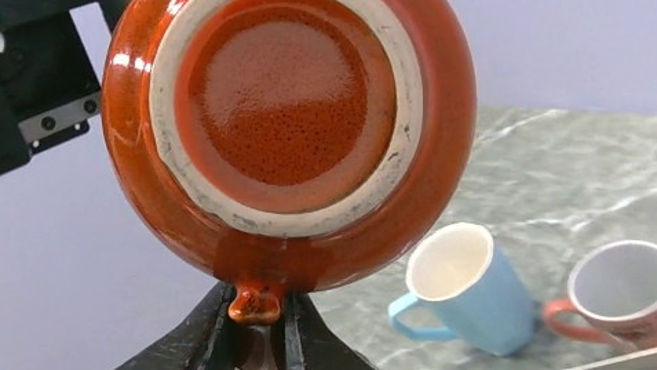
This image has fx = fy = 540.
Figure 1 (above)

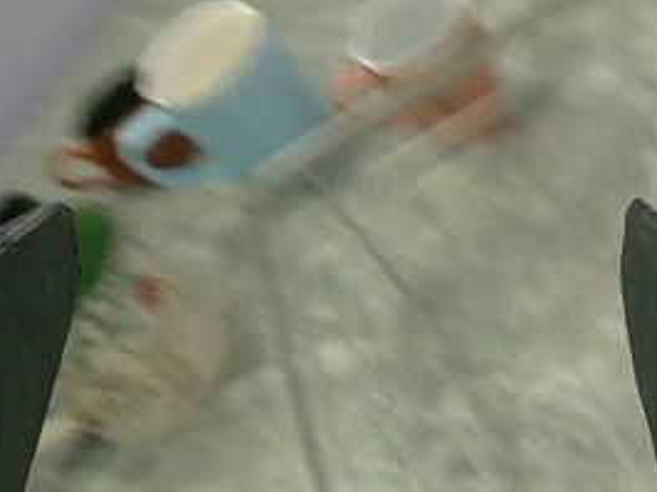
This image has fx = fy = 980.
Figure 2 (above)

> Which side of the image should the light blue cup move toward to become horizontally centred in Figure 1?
left
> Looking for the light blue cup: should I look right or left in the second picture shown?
left
